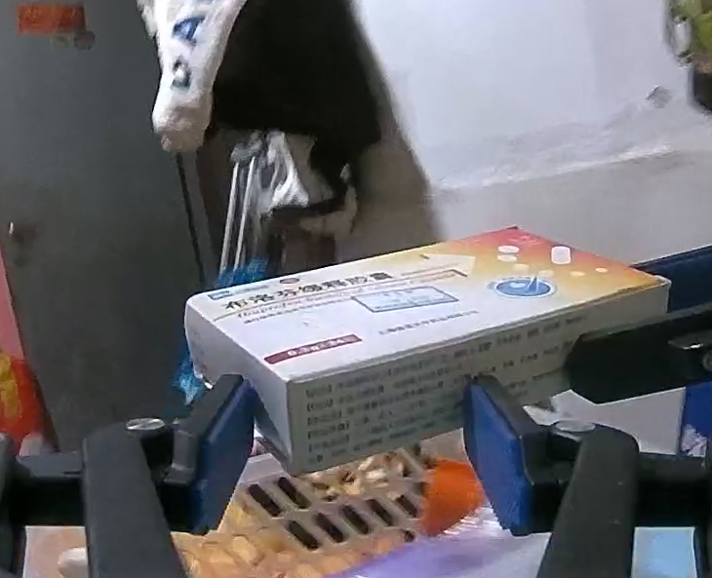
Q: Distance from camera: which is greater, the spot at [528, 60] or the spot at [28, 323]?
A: The spot at [28, 323].
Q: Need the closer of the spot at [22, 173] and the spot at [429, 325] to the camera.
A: The spot at [429, 325].
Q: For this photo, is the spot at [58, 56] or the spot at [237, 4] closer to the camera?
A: The spot at [237, 4].
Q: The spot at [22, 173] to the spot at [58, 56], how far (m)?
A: 0.46 m.
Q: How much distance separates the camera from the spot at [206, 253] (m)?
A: 2.84 m.
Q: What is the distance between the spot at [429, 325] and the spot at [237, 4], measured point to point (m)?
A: 1.20 m.
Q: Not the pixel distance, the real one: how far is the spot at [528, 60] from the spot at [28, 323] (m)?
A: 2.08 m.
